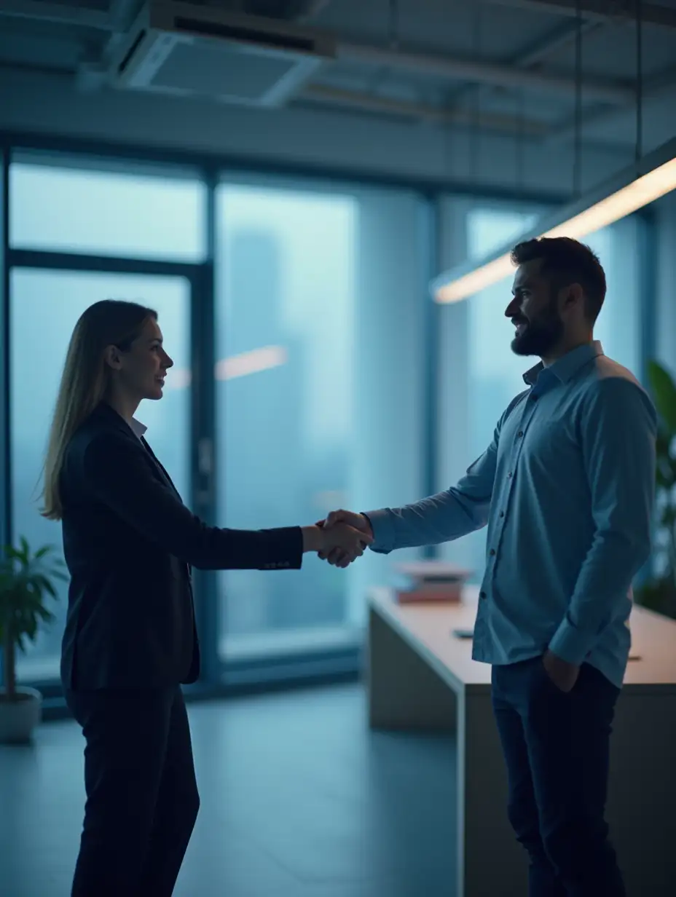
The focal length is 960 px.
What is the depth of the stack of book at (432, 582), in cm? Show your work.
Edge pixels: (399, 575), (469, 574)
True size ~ 27.9 cm
Size in pixels = sqrt((469 - 399)**2 + (575 - 574)**2) = 70 px
Distance = focal length * true size / size in pixels = 960 * 27.9 / 70 = 382.6 cm
